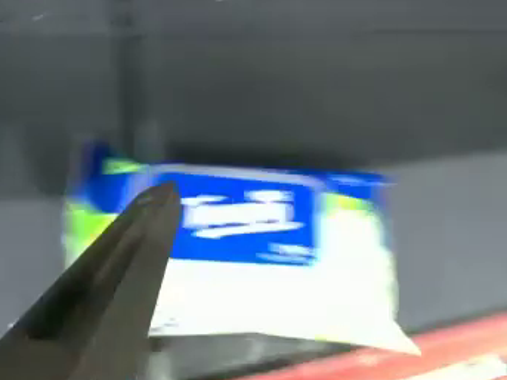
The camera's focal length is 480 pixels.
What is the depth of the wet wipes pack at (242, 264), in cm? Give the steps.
Physical span ≈ 9.7 cm
Edges: (236, 332), (251, 168)
Span in the image = √((251 − 236)² + (332 − 168)²) = 165 px
Distance from the camera = focal length × physical span / span in the image = 480 × 9.7 / 165 = 28.2 cm
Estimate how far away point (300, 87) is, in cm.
41.7
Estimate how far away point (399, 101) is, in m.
0.435
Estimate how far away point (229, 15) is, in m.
0.414
